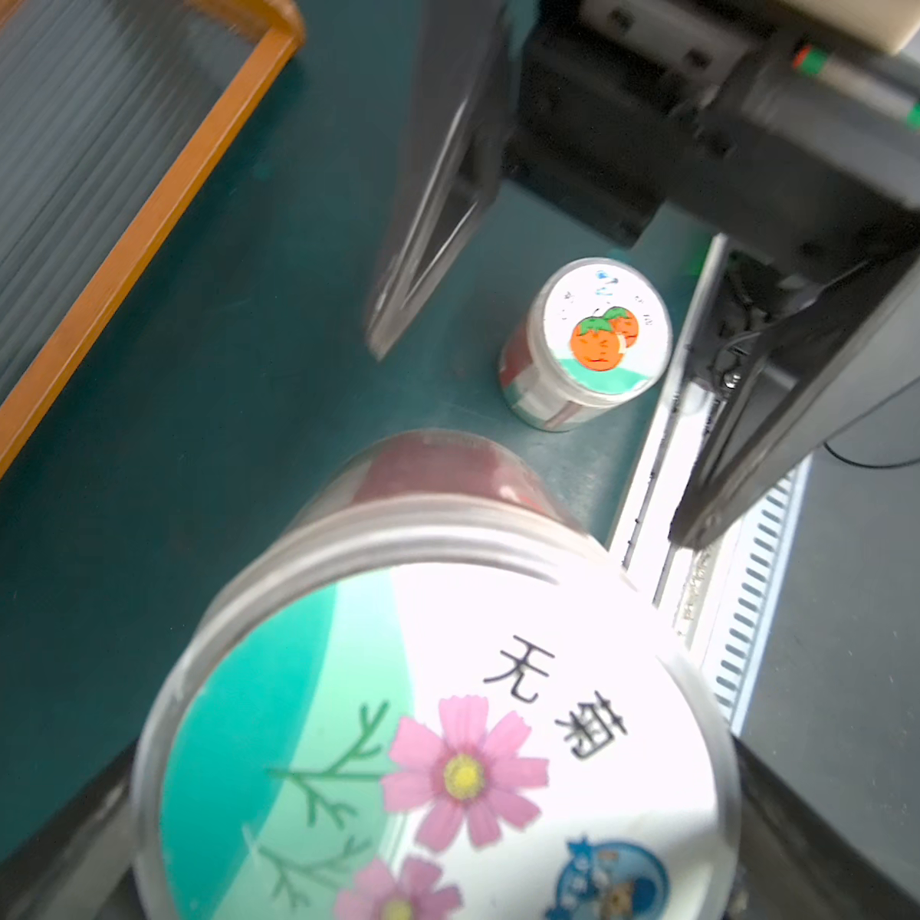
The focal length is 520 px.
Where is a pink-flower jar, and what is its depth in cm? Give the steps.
Pixel: (434, 736)
Opposite edges: (169, 675), (698, 675)
Apparent size = 698 - 169 = 529 px
Actual size ≈ 6.6 cm
Depth = focal length × actual size / apparent size = 520 × 6.6 / 529 = 6.5 cm
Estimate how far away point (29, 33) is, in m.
0.36
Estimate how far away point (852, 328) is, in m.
0.12
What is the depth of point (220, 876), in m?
0.06
